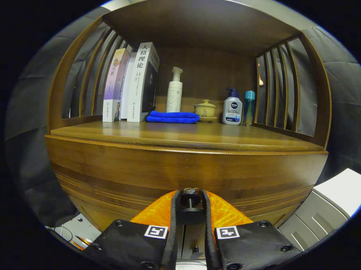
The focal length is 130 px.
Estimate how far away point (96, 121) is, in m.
0.272
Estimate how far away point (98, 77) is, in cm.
23.3
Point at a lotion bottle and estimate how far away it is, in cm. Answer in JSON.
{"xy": [232, 108], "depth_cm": 38.5}
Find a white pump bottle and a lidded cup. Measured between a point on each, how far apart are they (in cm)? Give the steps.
White pump bottle: at (175, 92), depth ~ 35.0 cm
Lidded cup: at (205, 109), depth ~ 37.8 cm
Offset across the image ~ 10.2 cm
Depth offset = 37.8 - 35.0 = 2.8 cm
Total distance = sqrt(offset across the image**2 + depth offset**2) = sqrt(10.2**2 + 2.8**2) = 10.6 cm
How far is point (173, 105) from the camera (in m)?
0.359
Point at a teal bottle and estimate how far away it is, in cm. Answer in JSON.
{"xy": [249, 107], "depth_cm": 39.0}
